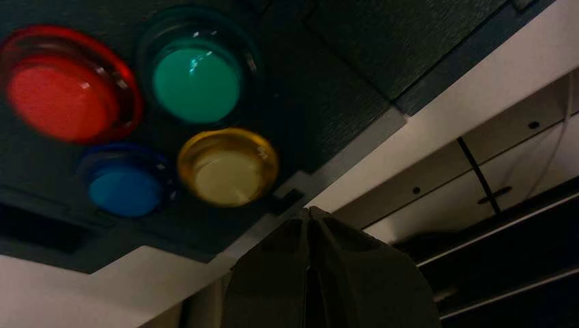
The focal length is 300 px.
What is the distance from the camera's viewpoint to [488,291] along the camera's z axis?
0.873 ft

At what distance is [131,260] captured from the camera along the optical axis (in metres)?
0.269

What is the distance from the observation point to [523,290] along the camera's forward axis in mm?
252
